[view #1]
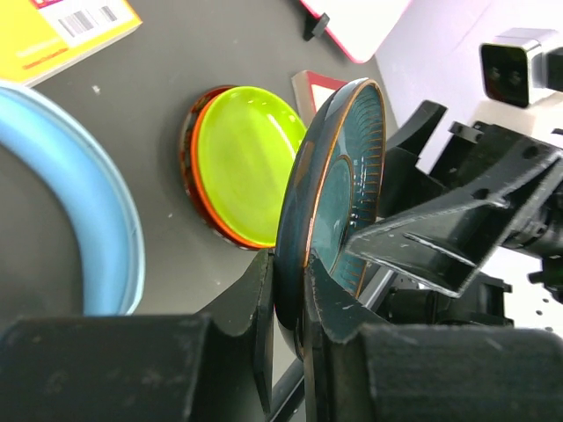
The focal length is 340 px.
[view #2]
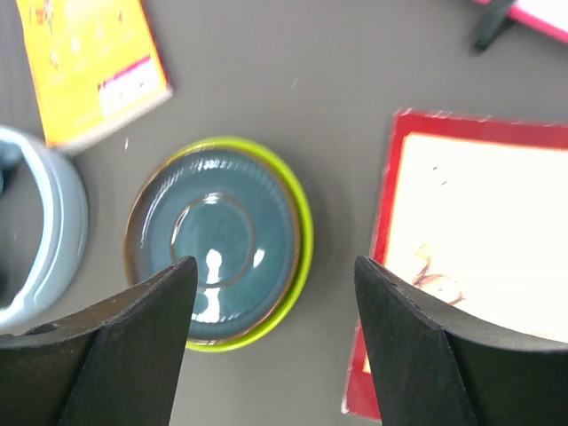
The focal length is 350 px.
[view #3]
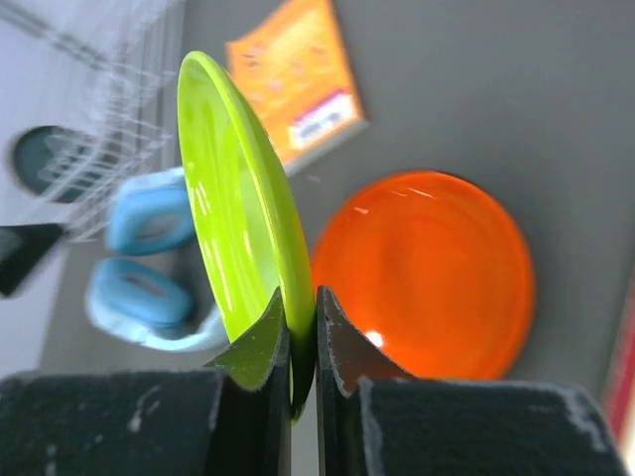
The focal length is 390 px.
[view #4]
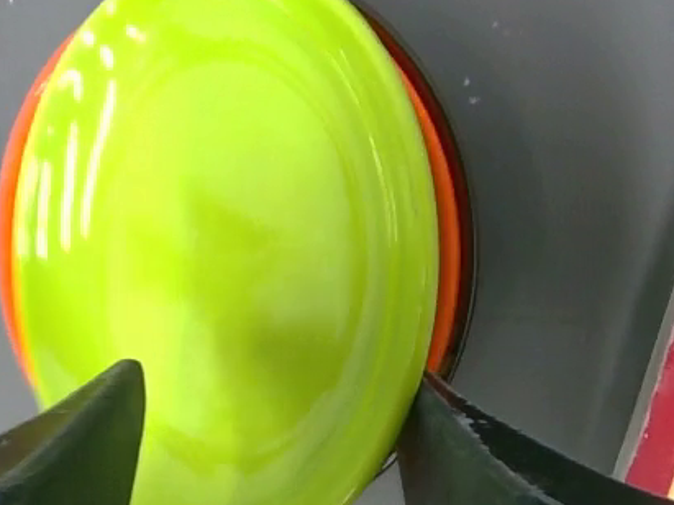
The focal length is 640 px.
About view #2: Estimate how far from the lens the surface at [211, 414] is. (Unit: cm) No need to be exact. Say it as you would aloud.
twenty-six centimetres

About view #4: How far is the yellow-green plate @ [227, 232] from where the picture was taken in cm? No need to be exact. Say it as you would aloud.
sixteen centimetres

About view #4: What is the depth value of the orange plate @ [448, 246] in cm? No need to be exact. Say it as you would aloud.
fourteen centimetres

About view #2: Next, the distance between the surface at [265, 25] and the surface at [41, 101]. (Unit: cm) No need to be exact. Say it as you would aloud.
twenty-three centimetres

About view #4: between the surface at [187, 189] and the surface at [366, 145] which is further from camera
the surface at [187, 189]

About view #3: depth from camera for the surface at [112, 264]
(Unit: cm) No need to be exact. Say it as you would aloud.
forty centimetres

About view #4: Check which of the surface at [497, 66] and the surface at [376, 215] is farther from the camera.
the surface at [497, 66]

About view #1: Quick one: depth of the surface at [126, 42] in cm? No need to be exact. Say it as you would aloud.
twenty-seven centimetres

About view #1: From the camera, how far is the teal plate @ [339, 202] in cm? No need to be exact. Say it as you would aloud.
nineteen centimetres

